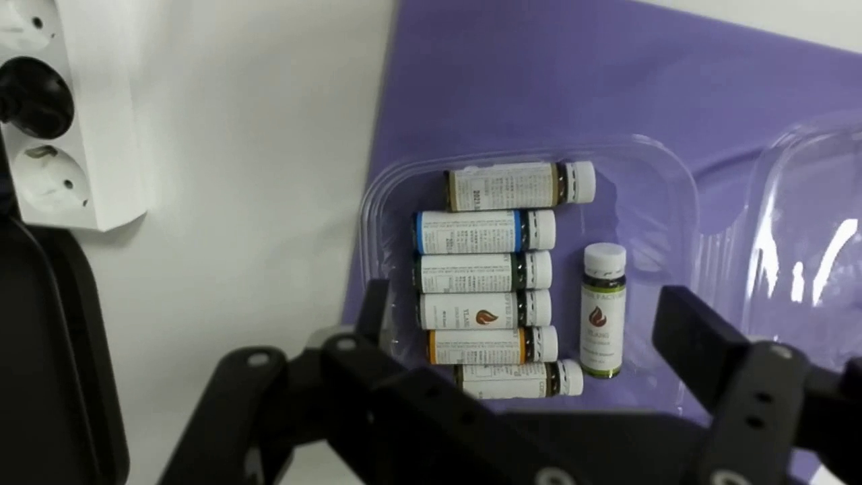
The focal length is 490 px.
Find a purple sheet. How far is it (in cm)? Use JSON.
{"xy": [519, 75], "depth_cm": 25.7}
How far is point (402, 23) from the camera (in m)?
0.25
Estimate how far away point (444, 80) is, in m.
0.26
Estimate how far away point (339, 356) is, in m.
0.11
